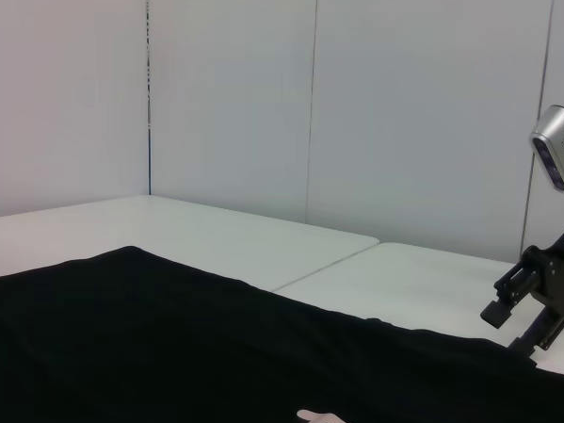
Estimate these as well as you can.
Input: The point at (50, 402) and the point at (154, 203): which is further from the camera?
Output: the point at (154, 203)
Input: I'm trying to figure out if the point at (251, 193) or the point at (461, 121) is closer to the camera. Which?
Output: the point at (461, 121)
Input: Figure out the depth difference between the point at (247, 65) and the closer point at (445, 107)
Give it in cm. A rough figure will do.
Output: 17 centimetres
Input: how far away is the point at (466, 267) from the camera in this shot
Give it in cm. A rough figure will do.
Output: 85 centimetres
